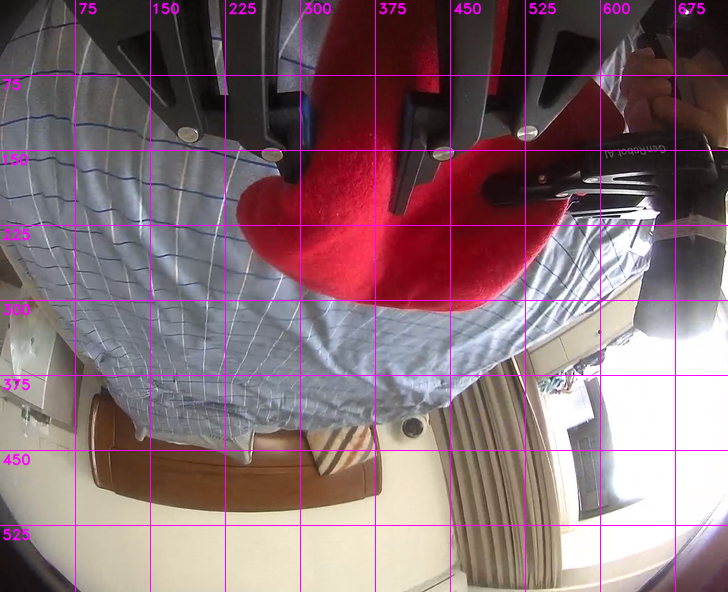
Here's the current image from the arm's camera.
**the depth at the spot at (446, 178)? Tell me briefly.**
Around 5.4 in.

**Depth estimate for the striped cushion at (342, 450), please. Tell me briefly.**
Looks like 56.1 in.

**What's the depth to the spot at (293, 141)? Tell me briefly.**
That's 3.0 in.

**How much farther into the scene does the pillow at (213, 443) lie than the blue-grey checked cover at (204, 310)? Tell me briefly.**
Around 26.1 in, I think.

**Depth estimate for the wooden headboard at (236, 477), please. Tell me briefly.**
Roughly 43.9 in from the viewpoint.

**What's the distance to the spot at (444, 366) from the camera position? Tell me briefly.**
Somewhere near 33.1 in.

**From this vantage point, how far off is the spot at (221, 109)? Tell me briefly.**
Somewhere near 2.4 in.

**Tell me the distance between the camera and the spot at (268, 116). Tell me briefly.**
Somewhere near 2.5 in.

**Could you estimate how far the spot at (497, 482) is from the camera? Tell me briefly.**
Roughly 58.3 in.

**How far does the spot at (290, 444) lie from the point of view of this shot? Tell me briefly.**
It's 54.4 in away.

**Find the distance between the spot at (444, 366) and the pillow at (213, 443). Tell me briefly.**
That's roughly 45.1 in.

